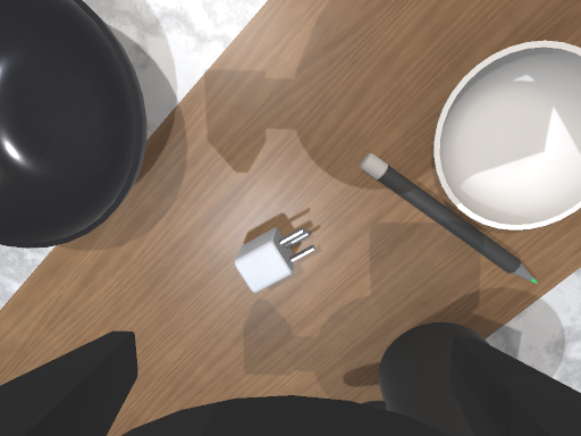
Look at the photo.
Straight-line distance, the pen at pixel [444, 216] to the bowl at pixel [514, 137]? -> roughly 6.0 centimeters
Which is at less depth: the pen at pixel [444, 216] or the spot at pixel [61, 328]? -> the pen at pixel [444, 216]
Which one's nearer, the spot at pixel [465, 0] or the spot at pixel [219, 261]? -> the spot at pixel [465, 0]
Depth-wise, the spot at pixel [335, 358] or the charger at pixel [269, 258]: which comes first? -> the charger at pixel [269, 258]
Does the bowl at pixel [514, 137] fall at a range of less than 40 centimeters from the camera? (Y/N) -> Y
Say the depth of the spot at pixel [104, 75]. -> roughly 22.3 centimeters
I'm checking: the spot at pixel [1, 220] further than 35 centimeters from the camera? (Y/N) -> N
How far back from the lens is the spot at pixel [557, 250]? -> roughly 24.5 centimeters
